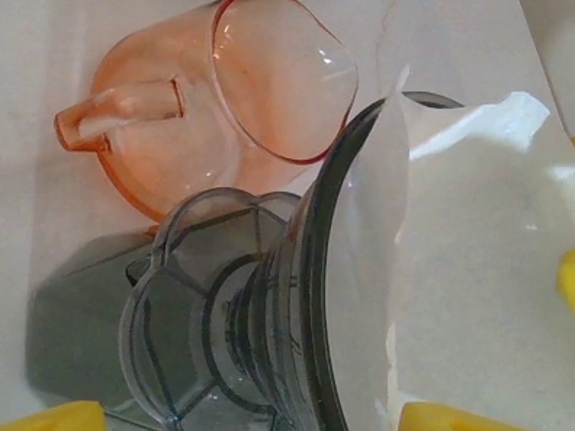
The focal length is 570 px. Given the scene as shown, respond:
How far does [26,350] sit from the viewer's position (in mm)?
221

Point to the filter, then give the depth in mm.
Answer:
(476, 248), 139 mm

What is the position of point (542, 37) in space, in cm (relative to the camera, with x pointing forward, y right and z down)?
(67.7, 29.2, -20.6)

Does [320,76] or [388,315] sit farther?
[320,76]

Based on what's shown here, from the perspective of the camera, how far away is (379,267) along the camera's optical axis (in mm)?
105

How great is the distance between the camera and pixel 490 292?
0.452 feet

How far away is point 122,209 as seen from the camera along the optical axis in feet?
0.86

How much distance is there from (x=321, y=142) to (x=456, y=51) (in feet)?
1.07

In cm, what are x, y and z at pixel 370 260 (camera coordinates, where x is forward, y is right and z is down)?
(10.5, 1.5, 0.8)

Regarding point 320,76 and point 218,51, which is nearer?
point 218,51

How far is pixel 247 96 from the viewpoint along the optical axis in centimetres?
21.5

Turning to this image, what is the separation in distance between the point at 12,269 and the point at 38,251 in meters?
0.01

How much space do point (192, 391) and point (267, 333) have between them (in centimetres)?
4.4

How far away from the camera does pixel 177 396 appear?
6.10 inches

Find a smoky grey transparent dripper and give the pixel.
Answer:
(230, 350)

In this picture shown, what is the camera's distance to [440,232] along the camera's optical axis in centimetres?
13.6

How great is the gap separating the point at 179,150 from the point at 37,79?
0.259 feet

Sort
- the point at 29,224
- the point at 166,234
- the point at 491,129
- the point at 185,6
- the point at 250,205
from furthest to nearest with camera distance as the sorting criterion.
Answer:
the point at 185,6, the point at 29,224, the point at 250,205, the point at 166,234, the point at 491,129

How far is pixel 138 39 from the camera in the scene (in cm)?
25.5
